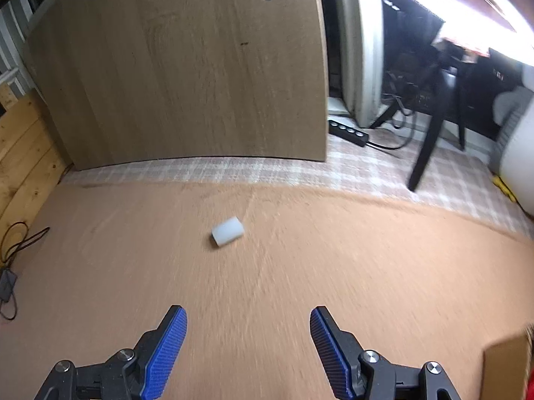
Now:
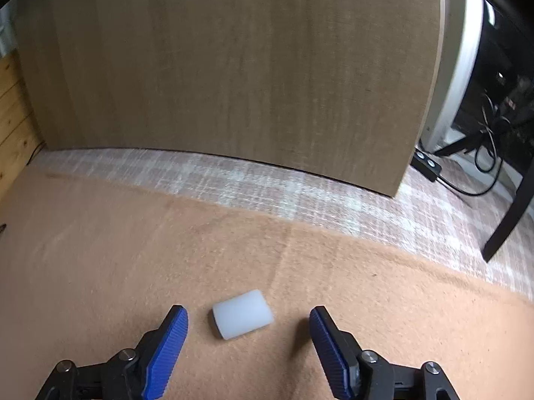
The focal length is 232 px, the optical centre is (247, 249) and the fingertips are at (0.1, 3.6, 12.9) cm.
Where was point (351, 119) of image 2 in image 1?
[282, 118]
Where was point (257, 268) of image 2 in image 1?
[235, 209]
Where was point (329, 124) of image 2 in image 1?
[271, 124]
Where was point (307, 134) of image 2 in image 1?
[260, 133]
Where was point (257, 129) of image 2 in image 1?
[231, 135]
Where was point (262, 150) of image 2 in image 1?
[236, 148]
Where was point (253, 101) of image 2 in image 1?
[225, 119]
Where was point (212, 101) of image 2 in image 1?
[201, 122]
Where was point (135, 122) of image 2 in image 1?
[152, 141]
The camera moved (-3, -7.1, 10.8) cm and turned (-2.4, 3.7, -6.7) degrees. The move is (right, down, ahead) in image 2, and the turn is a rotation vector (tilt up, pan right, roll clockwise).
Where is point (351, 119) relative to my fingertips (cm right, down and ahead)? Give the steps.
Same point in image 1: (282, 118)
Lens distortion: too large to triangulate
Depth ~ 14.5 cm
Right of the camera ~ 8.0 cm
Down from the camera ~ -10.0 cm
From the fingertips = (right, down, depth) - fingertips = (8.0, -10.0, 14.5) - (0.1, 3.6, 12.9) = (7.9, -13.6, 1.6) cm
Would the fingertips close on that exact spot? no
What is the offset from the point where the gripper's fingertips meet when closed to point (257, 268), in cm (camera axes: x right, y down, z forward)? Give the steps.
Same point in image 1: (235, 209)
Lens distortion: small
With the camera's turn undone = (235, 209) rotated by (2.4, -3.7, 6.7) degrees = (225, 197)
Parallax in y = 197 - 268 = -71 px
Pixels from centre = 197 - 249 = -52 px
Depth = (focal length * move down - pixels from centre * move ahead) / parallax = (232 * (-7.1) - (-52) * 10.8) / (-71) = (-1647.2 - (-561.6)) / (-71) = -1085.6 / (-71) = 15.3 cm
Right of the camera = (x - centre x) * depth / focal length = (257 - 247) * 15.3 / 232 = 0.7 cm
Down from the camera = (y - centre y) * depth / focal length = (268 - 249) * 15.3 / 232 = 1.3 cm
From the fingertips = (right, down, depth) - fingertips = (0.7, 1.3, 15.3) - (0.1, 3.6, 12.9) = (0.6, -2.3, 2.4) cm
Would the fingertips close on that exact spot? no
